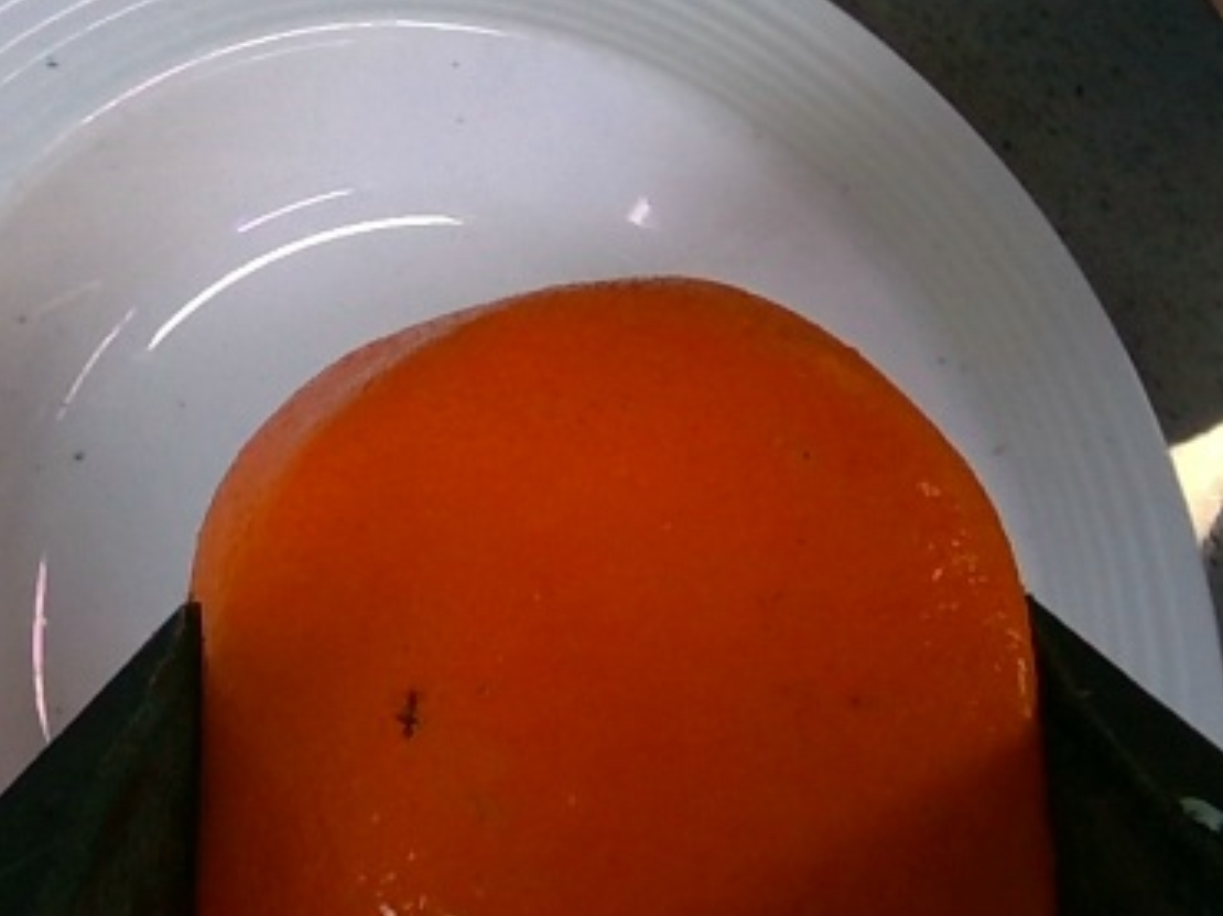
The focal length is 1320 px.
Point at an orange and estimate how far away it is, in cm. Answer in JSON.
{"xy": [626, 821], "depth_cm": 8.1}
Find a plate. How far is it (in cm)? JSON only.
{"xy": [216, 117], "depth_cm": 18.3}
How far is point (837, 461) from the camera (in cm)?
9.1
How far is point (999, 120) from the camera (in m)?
0.269
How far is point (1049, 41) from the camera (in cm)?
28.3
